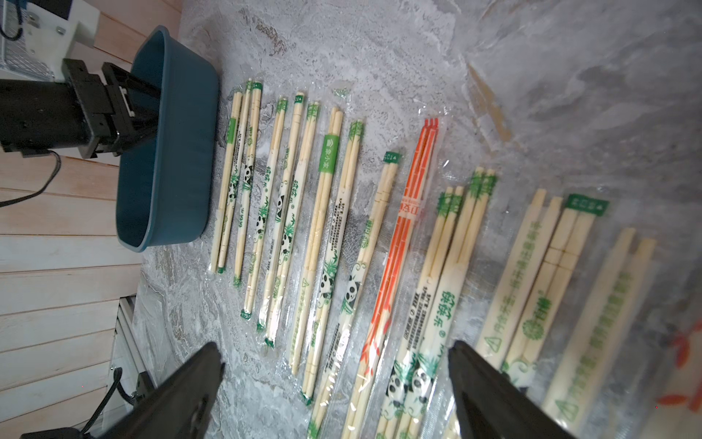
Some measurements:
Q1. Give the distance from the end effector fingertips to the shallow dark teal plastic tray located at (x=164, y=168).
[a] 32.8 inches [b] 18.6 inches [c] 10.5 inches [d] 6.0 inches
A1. [c]

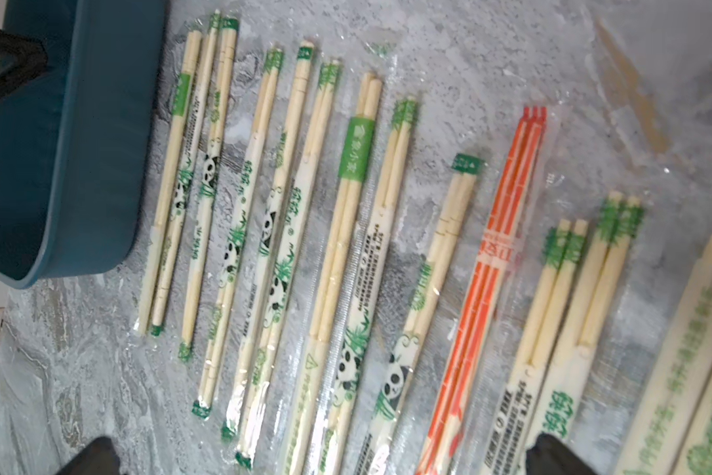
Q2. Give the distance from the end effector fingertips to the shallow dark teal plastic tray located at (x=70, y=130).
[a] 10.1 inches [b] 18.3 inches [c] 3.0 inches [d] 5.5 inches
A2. [a]

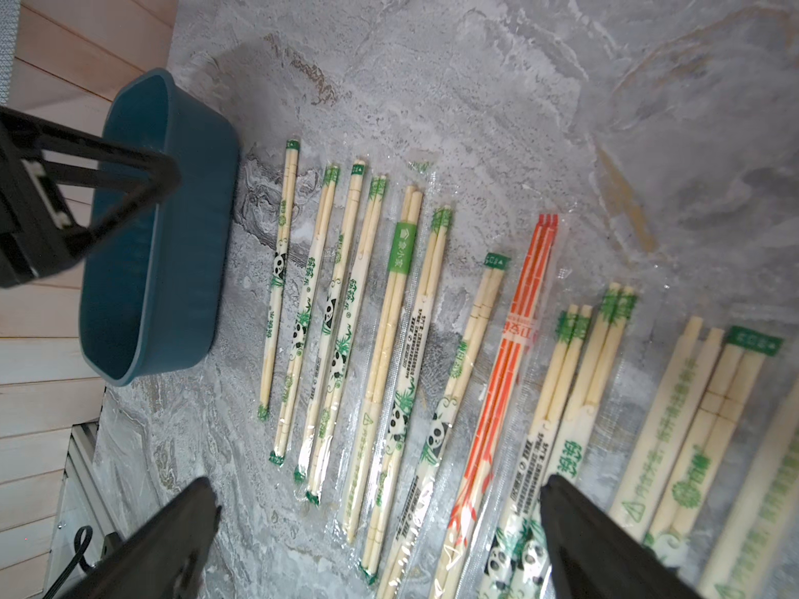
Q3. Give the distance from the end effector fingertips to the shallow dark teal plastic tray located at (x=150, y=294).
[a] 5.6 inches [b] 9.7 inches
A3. [b]

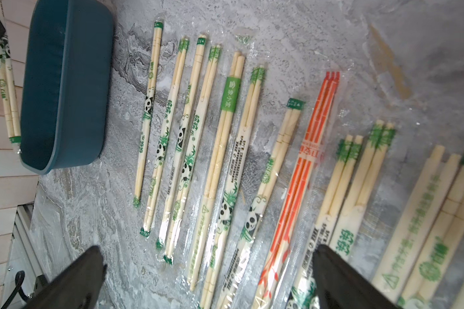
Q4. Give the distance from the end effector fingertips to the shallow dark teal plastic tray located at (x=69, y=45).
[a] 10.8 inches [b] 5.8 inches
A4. [a]

